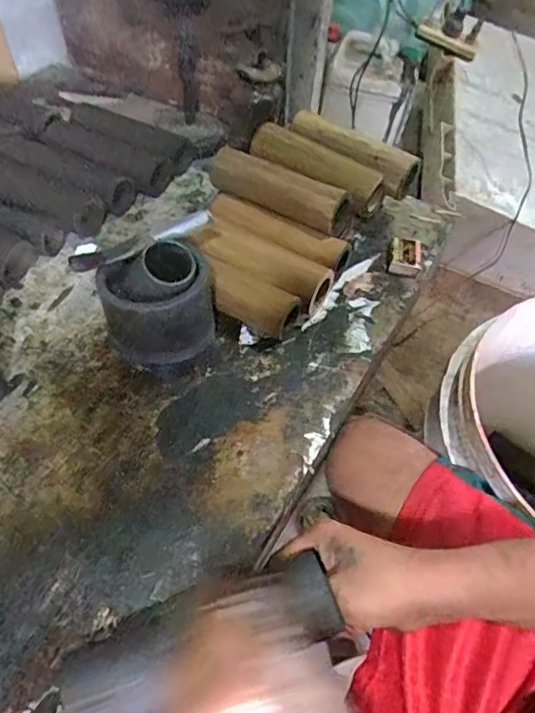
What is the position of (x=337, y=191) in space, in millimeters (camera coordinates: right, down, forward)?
(77, -182, 587)

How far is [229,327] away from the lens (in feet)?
1.902

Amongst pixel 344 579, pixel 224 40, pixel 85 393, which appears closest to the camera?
pixel 344 579

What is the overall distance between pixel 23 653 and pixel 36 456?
0.159 m

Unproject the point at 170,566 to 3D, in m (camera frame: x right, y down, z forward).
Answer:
(-0.077, 0.167, 0.424)

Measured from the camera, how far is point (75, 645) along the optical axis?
1.258 feet

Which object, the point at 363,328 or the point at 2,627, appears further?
the point at 363,328

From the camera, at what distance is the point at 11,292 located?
0.592 metres

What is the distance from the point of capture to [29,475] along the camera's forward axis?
464 millimetres

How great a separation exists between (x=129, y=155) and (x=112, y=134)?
0.037 metres

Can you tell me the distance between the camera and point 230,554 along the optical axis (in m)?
0.434

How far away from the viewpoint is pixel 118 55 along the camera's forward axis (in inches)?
32.35

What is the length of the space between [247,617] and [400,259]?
49.6cm

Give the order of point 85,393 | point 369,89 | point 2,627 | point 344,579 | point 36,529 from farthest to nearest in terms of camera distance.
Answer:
1. point 369,89
2. point 85,393
3. point 36,529
4. point 2,627
5. point 344,579

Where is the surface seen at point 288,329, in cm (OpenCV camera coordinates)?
(2.4, -3.0, 58.7)

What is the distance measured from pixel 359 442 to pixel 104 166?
18.97 inches

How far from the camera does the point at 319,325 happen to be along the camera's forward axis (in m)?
0.593

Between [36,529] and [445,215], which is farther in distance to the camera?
[445,215]

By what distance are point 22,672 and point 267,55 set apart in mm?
695

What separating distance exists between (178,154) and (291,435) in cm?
44.7

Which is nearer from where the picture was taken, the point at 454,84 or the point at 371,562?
the point at 371,562

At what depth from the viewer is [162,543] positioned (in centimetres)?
43.5

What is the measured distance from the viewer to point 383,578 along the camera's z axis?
1.152ft
